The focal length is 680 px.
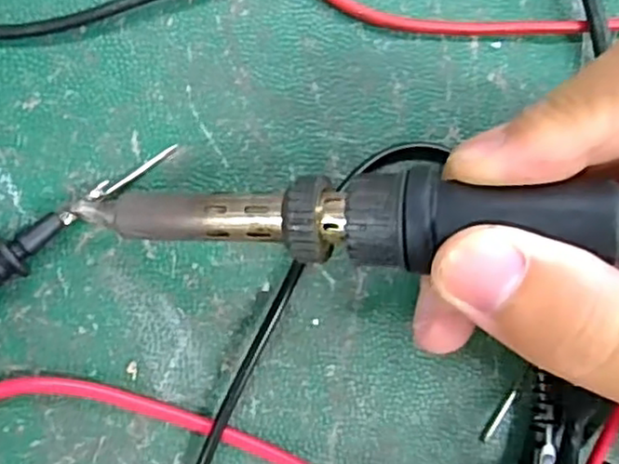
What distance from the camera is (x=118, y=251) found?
18.1cm

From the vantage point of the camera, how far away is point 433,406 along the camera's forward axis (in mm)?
199

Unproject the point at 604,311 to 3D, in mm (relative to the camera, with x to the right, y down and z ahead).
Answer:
(52, 14, 124)

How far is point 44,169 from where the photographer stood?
17.7 cm

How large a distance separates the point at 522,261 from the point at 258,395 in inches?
3.53

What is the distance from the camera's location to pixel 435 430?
19.9 centimetres

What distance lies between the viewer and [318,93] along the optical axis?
0.633 feet

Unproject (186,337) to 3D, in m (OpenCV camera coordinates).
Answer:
(-0.034, 0.028, 0.185)

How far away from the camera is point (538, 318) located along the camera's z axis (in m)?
0.127

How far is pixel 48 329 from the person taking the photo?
177 mm

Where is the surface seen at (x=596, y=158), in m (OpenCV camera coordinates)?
(0.053, -0.014, 0.129)

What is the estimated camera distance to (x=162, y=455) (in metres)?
0.183

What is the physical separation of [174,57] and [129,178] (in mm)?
36

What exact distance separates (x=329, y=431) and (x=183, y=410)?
0.041 m

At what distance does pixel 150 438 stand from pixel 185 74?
9.9cm

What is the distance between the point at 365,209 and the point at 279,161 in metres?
0.056

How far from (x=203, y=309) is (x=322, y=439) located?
0.049 meters

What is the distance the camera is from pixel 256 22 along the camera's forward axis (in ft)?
0.623
